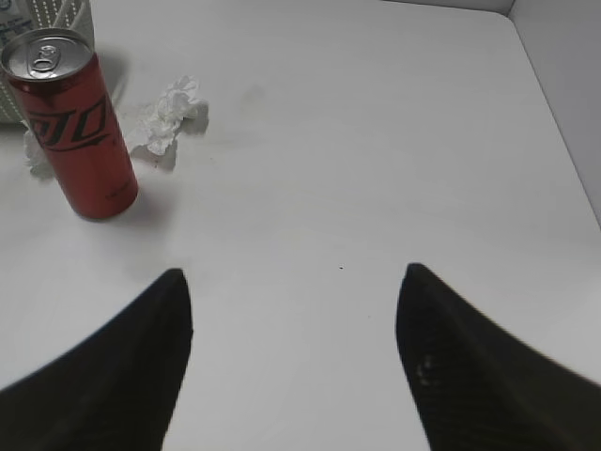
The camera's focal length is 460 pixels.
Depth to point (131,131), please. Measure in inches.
16.6
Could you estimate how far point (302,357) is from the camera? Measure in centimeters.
32.2
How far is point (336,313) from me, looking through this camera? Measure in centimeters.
34.5
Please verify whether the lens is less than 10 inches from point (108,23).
no
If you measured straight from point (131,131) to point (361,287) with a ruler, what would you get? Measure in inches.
9.8
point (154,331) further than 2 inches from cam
yes
